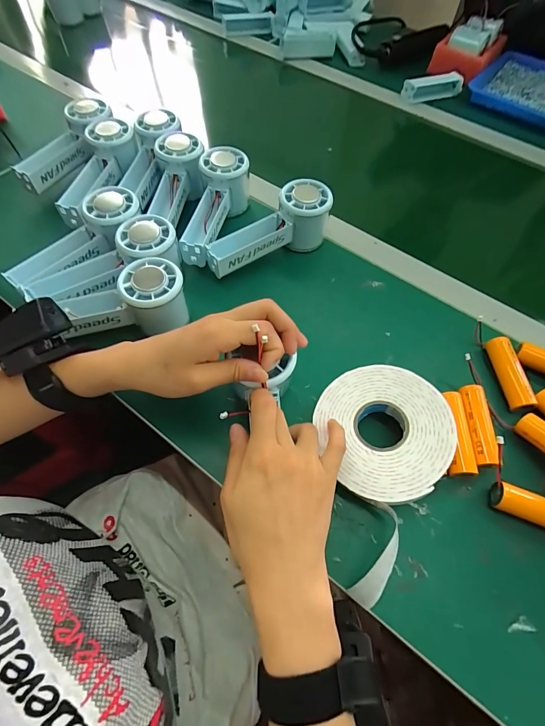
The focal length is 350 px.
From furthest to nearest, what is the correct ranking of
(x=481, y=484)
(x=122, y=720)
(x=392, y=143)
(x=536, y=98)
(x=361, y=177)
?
(x=361, y=177) > (x=392, y=143) > (x=536, y=98) > (x=481, y=484) > (x=122, y=720)

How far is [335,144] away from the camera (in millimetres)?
860

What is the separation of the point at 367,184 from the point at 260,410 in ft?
3.006

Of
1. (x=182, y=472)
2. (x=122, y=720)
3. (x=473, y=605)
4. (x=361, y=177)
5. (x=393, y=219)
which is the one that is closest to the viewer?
(x=122, y=720)

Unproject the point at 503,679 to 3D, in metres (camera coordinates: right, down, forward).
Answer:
(0.153, 0.211, 0.234)

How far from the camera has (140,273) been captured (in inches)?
12.85

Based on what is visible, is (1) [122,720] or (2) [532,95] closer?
(1) [122,720]

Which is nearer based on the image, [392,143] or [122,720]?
[122,720]

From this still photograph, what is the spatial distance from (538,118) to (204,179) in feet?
2.012

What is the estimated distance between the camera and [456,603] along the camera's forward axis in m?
0.257

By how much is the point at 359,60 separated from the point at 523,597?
83.2cm

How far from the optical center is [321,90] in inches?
27.25

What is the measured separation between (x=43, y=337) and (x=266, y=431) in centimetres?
17.8

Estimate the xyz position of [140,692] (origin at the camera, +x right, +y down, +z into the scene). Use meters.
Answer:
(-0.076, 0.189, 0.202)

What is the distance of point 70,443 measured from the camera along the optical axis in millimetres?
864

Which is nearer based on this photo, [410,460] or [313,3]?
[410,460]

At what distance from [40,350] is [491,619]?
0.383 meters

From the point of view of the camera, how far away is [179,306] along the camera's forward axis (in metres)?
0.337

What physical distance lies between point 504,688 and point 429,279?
1.189ft

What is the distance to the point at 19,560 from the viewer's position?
20.8 centimetres

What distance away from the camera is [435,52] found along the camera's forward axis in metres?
0.628

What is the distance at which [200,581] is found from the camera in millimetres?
401

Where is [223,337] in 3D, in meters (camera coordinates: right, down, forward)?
(-0.035, -0.018, 0.247)
